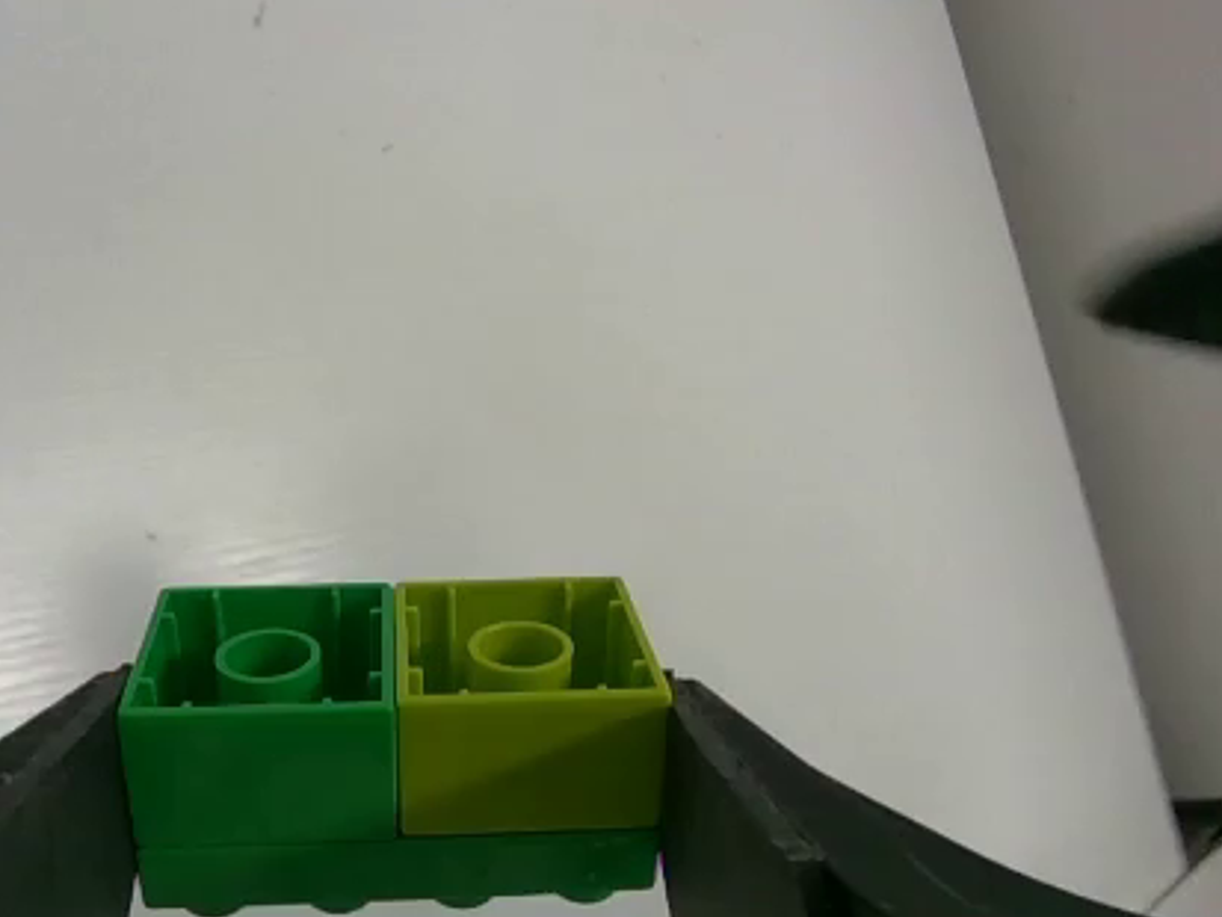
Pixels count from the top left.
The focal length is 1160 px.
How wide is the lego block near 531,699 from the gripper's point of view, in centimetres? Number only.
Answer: 3.1
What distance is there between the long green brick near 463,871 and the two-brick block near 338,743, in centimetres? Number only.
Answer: 2.4
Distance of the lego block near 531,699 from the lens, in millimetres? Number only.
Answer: 132
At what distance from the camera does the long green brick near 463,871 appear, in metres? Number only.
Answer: 0.141
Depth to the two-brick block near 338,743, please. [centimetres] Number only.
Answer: 13.2
